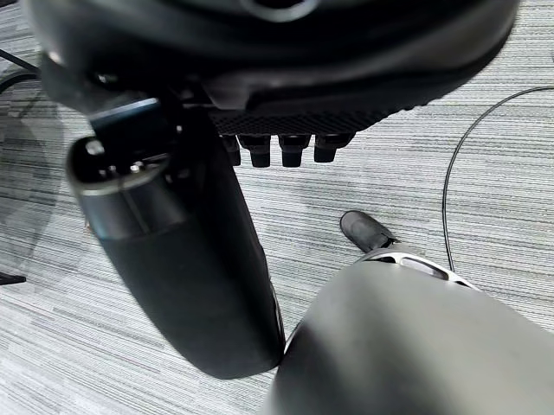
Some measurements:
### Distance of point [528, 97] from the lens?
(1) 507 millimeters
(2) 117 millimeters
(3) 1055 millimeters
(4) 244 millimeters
(1)

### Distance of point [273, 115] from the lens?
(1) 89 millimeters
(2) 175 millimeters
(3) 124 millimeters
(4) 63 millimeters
(4)

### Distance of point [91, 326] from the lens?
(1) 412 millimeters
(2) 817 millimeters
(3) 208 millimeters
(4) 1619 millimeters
(2)

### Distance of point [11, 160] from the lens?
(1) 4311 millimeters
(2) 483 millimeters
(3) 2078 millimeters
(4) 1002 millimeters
(4)

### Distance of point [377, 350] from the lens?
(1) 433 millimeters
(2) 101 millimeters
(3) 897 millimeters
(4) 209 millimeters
(2)

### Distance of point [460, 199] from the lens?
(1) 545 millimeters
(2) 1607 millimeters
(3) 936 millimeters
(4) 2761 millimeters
(1)

